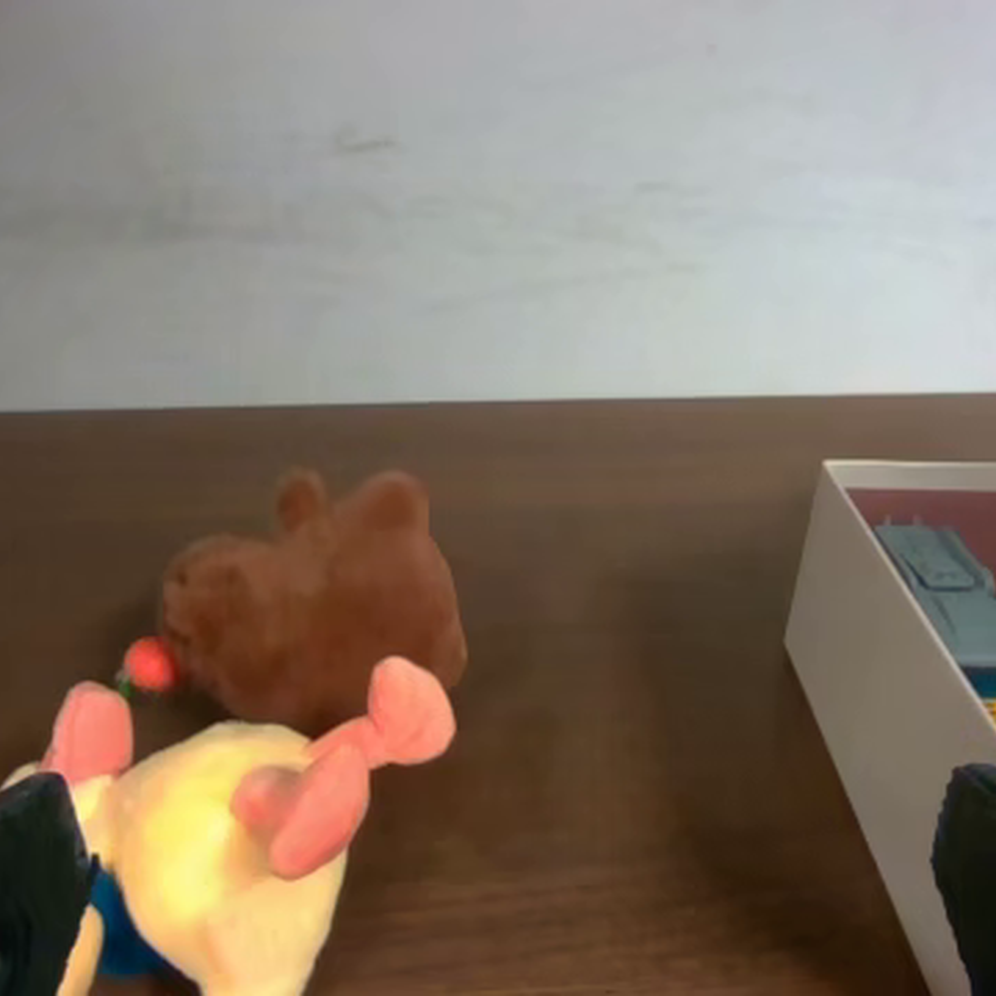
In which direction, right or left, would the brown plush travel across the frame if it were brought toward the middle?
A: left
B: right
B

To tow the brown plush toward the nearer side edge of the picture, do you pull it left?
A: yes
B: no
A

